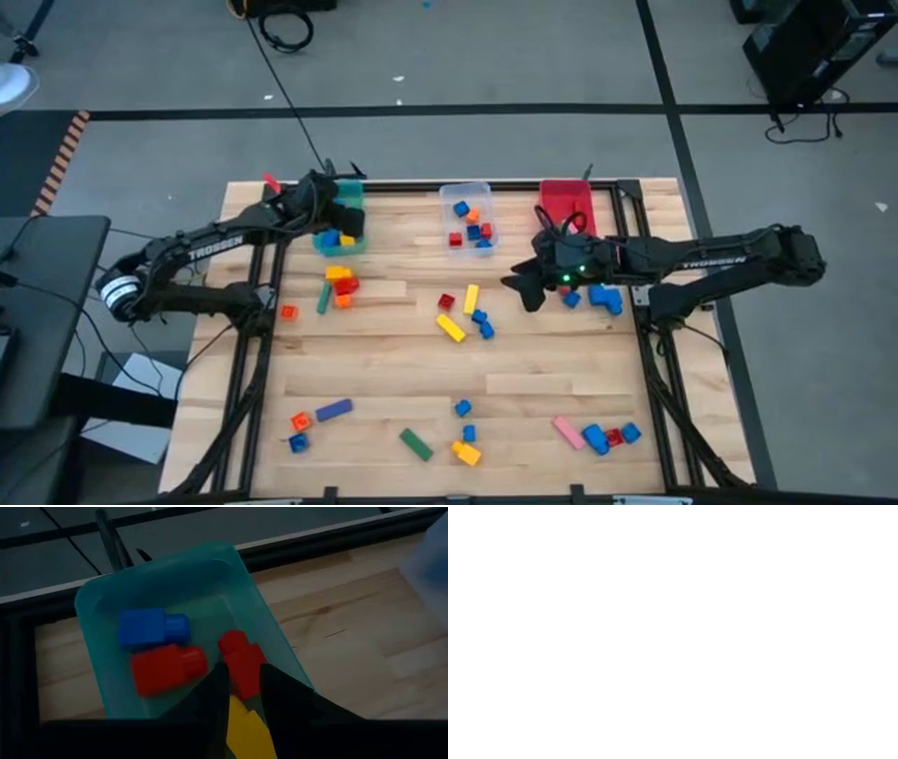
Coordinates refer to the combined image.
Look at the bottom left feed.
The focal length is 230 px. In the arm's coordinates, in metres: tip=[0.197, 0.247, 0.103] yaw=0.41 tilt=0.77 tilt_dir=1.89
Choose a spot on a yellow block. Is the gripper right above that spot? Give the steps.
Yellow block: pixel (245, 730)
Spot straight below the gripper: (227, 702)
Offset right in the picture ≈ 0.010 m
Offset up in the picture ≈ -0.024 m
Picture right, in the arm's axes = (cos(yaw), sin(yaw)) = (cos(0.41), sin(0.41)) = (0.917, 0.399)
Picture up, in the arm's axes = (-sin(yaw), cos(yaw)) = (-0.399, 0.917)
Move = offset right × picture right + offset up × picture up = 0.010 × (0.917, 0.399) + (-0.024) × (-0.399, 0.917) = (0.019, -0.018) m
Target = tip + move = (0.197, 0.247) + (0.019, -0.018) = (0.216, 0.229) m
Length of the move = √(0.019² + (-0.018)²) = 0.026 m
Lined up (within 0.02 m)? 0.026 ≥ 0.02, so no
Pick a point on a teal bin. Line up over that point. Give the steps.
Teal bin: pixel (94, 601)
Spot straight below the gripper: (227, 702)
Offset right in the picture ≈ -0.107 m
Offset up in the picture ≈ 0.066 m
Picture right, in the arm's axes = (cos(yaw), sin(yaw)) = (cos(0.41), sin(0.41)) = (0.917, 0.399)
Picture up, in the arm's axes = (-sin(yaw), cos(yaw)) = (-0.399, 0.917)
Move = offset right × picture right + offset up × picture up = -0.107 × (0.917, 0.399) + 0.066 × (-0.399, 0.917) = (-0.124, 0.018) m
Target = tip + move = (0.197, 0.247) + (-0.124, 0.018) = (0.073, 0.265) m
Length of the move = √((-0.124)² + 0.018²) = 0.125 m
Lined up to begin with (within 0.02 m)? 0.125 ≥ 0.02, so no
